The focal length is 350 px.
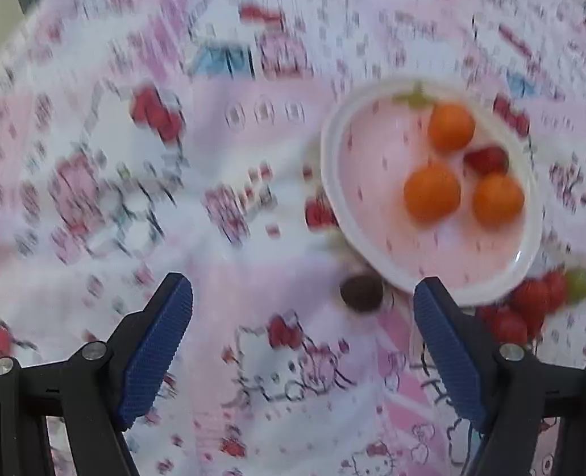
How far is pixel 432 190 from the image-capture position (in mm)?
228

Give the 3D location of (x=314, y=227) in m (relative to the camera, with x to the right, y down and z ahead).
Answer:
(0.014, -0.007, 0.231)

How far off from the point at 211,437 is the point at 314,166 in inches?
7.54

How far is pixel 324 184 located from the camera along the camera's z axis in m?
0.221

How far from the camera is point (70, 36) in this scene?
21.7cm

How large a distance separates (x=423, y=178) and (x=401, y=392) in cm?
14.6

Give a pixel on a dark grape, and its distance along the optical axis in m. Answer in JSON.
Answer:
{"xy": [361, 292], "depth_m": 0.205}

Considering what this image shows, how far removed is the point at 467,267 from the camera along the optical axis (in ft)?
0.792

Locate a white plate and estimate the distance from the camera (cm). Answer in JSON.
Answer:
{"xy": [339, 187], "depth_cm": 23.2}

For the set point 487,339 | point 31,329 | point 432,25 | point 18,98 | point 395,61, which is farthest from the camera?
point 432,25

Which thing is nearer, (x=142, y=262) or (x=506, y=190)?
(x=142, y=262)

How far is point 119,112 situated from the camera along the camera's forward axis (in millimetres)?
215

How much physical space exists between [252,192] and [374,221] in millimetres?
89

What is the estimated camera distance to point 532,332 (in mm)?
214

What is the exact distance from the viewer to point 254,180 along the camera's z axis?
0.785 ft

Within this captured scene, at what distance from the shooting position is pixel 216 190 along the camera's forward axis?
238mm

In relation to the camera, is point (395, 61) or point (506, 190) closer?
point (506, 190)

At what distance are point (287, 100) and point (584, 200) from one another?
0.322 metres

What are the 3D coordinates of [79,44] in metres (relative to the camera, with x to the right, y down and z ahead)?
(-0.180, -0.152, 0.217)
